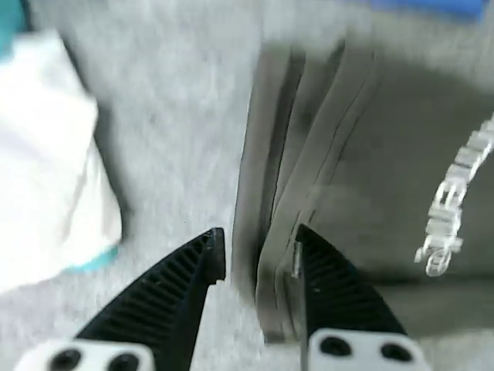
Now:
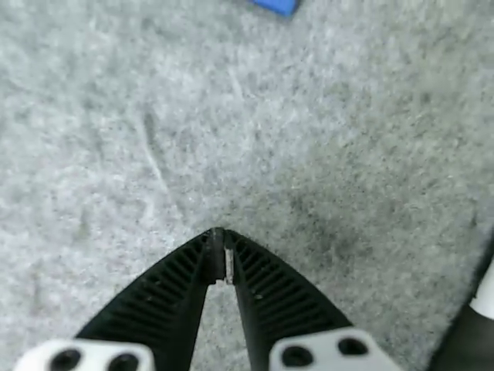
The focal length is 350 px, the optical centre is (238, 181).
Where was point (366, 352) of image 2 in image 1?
on the gripper
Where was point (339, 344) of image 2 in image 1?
on the gripper
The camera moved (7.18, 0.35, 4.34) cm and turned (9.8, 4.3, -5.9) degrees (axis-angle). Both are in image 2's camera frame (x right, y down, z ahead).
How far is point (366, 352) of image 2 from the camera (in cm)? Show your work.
Match in image 1: it moves with the camera, so can't triangulate
Estimated depth ≈ 7.6 cm
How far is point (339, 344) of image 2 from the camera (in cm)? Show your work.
Match in image 1: it moves with the camera, so can't triangulate
Estimated depth ≈ 7.7 cm
